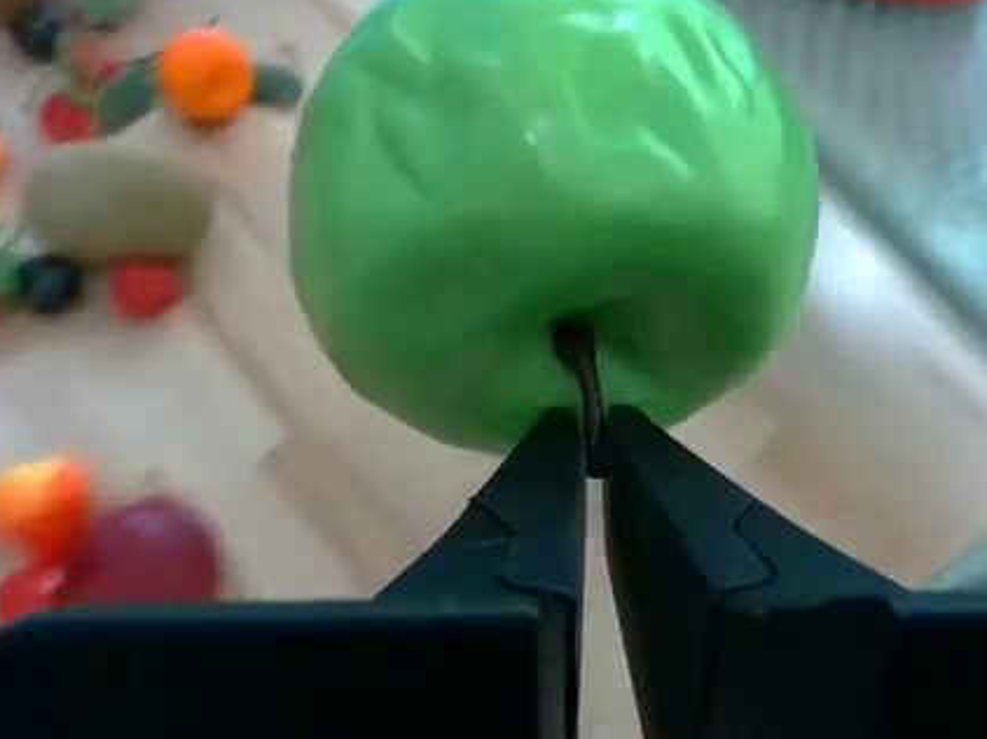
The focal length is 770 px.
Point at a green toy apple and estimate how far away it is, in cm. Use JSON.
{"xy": [550, 181], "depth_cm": 9.6}
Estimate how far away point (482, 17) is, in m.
0.103
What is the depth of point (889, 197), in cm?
23.4
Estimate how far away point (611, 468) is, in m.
0.089
